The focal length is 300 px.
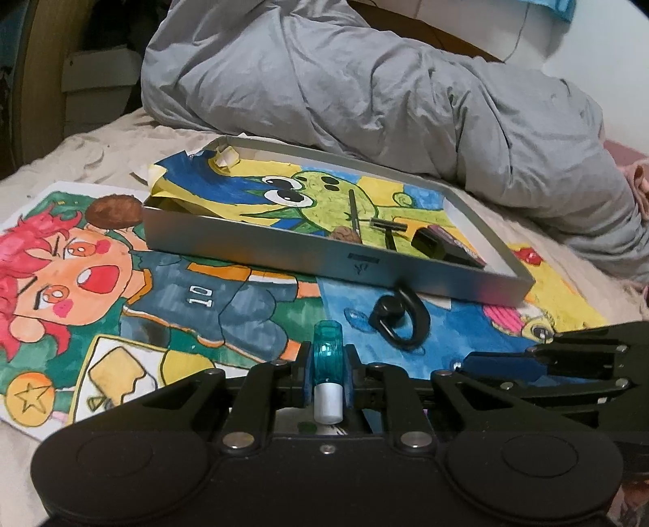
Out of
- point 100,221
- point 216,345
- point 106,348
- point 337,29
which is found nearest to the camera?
point 106,348

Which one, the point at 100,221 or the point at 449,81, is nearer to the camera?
the point at 100,221

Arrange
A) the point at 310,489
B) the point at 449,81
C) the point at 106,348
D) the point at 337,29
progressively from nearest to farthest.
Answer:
the point at 310,489
the point at 106,348
the point at 449,81
the point at 337,29

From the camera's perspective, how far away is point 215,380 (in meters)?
0.089

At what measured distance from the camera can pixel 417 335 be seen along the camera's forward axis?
197 millimetres

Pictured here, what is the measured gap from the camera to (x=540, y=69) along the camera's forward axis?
3.145ft

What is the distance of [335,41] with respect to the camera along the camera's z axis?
0.529m

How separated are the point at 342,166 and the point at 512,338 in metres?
0.327

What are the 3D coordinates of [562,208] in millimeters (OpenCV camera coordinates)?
(489, -148, 480)

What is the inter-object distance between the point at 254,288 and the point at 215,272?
32 millimetres

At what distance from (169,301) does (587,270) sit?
2.275ft

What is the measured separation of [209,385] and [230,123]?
57.4 cm

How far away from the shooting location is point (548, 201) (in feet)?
1.561

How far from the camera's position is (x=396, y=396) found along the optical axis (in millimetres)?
83

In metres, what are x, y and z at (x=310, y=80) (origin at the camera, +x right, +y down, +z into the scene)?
(-0.034, -0.387, 0.497)

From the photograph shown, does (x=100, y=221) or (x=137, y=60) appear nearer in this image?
(x=100, y=221)

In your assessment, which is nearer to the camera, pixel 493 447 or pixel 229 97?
pixel 493 447

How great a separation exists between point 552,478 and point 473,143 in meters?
0.608

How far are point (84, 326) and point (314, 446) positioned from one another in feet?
0.519

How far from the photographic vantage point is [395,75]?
0.482 metres

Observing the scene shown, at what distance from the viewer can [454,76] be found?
0.503m

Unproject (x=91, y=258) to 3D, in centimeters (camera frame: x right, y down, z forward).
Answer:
(-17.6, -1.6, 17.6)

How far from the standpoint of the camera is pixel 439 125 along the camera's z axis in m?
0.495
